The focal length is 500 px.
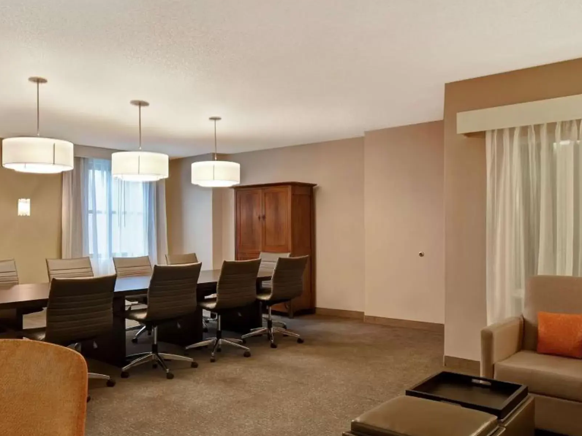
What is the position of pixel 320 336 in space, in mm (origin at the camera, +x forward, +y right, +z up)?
(5660, 329, -1379)

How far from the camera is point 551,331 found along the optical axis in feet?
10.5

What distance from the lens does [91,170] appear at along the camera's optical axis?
24.4ft

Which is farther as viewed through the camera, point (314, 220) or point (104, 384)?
point (314, 220)

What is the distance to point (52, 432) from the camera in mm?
1114

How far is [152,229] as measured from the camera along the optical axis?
8.22m

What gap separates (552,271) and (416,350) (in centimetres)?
163

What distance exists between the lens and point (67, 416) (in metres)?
1.08

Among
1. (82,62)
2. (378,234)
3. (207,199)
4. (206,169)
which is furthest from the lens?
(207,199)

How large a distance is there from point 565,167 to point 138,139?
5.18m

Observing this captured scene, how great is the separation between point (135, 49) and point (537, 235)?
336cm

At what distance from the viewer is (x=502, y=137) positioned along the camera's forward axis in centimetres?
420

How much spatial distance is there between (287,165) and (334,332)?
9.35 feet

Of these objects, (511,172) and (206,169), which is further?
(206,169)

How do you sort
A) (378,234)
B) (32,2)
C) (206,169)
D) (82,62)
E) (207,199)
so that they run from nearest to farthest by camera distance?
(32,2) < (82,62) < (206,169) < (378,234) < (207,199)

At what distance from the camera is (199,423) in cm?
306

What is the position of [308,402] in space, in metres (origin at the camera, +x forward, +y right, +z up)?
(3.47, 0.12, -1.32)

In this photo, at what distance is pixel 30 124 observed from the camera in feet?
19.2

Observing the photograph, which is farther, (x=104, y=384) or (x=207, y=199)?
(x=207, y=199)

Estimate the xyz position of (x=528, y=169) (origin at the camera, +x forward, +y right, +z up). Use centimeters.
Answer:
(411, 188, 37)

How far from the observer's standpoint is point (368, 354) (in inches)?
192

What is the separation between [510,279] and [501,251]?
0.77 feet

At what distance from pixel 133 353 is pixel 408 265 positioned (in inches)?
137
